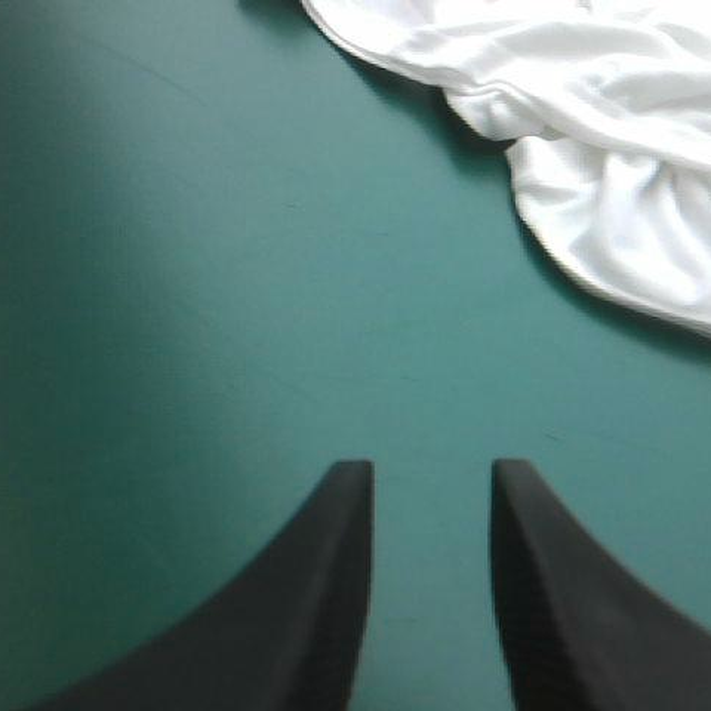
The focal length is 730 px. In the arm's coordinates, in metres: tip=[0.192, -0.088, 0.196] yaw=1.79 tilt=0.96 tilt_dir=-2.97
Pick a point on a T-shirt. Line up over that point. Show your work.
T-shirt: pixel (673, 150)
Spot straight below the gripper: (413, 653)
Gap right in the image ≈ 0.113 m
Gap up in the image ≈ 0.194 m
Image right, in the arm's axes = (cos(yaw), sin(yaw)) = (cos(1.79), sin(1.79)) = (-0.217, 0.976)
Image up, in the arm's axes = (-sin(yaw), cos(yaw)) = (-0.976, -0.217)
Move = gap right × image right + gap up × image up = 0.113 × (-0.217, 0.976) + 0.194 × (-0.976, -0.217) = (-0.214, 0.068) m
New position = tip + move = (0.192, -0.088) + (-0.214, 0.068) = (-0.022, -0.020) m
Distance to move = √((-0.214)² + 0.068²) = 0.225 m
Lined up already (within 0.02 m)? 0.225 ≥ 0.02, so no
